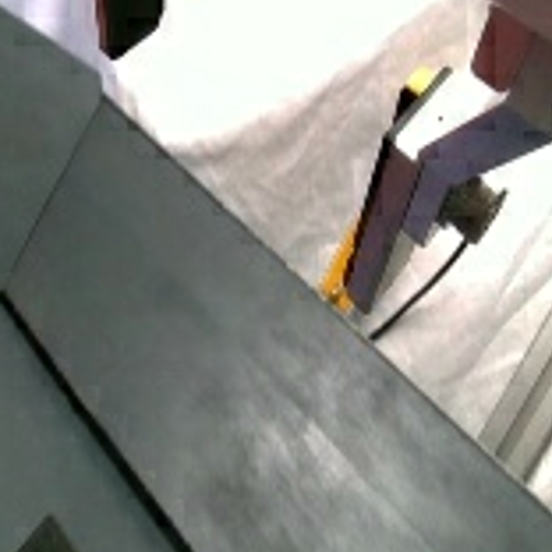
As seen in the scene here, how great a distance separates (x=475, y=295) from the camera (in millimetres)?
548

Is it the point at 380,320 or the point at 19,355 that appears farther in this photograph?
the point at 380,320

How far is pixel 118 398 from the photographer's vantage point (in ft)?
1.379

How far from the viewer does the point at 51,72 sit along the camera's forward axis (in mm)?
528

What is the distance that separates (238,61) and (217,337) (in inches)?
10.87

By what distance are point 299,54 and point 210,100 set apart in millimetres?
108

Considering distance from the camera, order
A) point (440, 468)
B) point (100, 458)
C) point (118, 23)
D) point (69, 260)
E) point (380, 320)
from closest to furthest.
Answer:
point (118, 23), point (100, 458), point (440, 468), point (69, 260), point (380, 320)

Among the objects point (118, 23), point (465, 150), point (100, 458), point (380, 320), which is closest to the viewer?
point (465, 150)

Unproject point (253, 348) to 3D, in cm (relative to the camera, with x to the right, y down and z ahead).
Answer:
(-2.0, 4.5, 46.1)

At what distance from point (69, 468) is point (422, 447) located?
0.856ft

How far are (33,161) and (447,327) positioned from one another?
0.412 metres

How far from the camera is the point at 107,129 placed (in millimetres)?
573

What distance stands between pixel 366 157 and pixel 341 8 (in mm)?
121

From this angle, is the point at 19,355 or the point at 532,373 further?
the point at 532,373

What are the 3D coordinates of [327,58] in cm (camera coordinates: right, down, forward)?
(5.3, -17.2, 58.8)

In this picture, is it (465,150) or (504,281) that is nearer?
(465,150)

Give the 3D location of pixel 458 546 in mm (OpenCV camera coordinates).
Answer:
(124, 140, 406)

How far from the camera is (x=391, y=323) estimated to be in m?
0.575

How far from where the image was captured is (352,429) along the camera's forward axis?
43.8 cm

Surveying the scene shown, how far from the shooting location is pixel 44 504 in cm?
32.7

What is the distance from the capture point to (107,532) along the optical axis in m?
0.348

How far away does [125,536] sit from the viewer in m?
0.357

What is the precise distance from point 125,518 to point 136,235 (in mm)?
205
